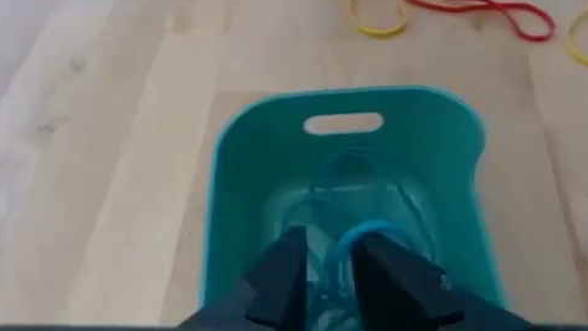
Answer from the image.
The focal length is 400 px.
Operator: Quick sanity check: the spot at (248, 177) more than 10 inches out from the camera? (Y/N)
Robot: N
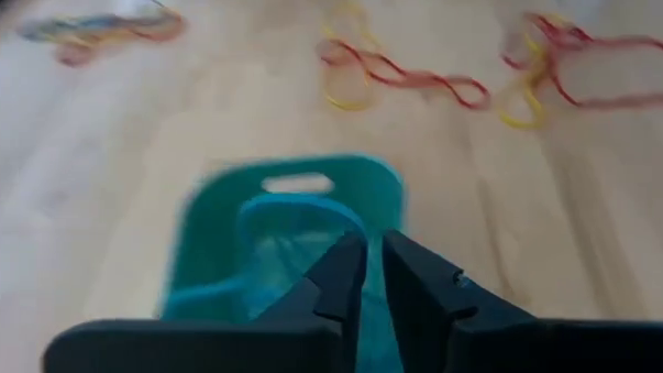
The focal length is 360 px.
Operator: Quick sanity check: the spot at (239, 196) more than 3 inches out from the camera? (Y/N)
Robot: Y
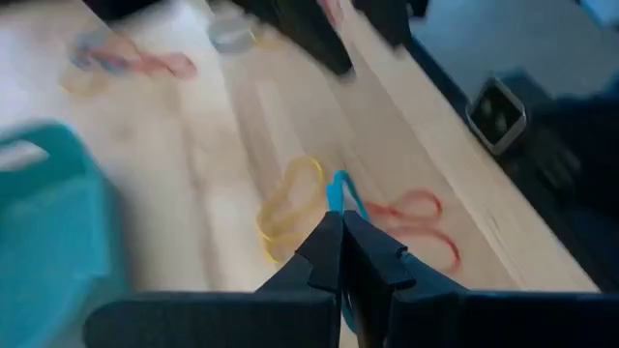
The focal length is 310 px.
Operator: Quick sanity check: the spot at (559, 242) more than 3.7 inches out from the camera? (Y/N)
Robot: Y
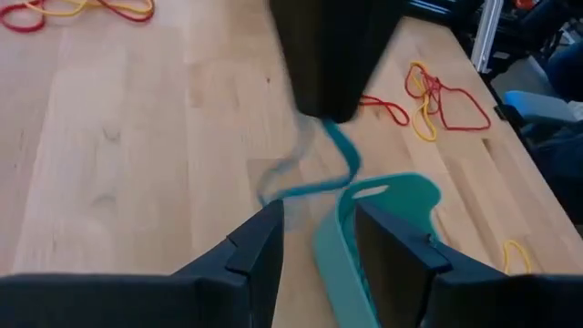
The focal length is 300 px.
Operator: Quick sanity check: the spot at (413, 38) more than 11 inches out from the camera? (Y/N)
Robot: Y
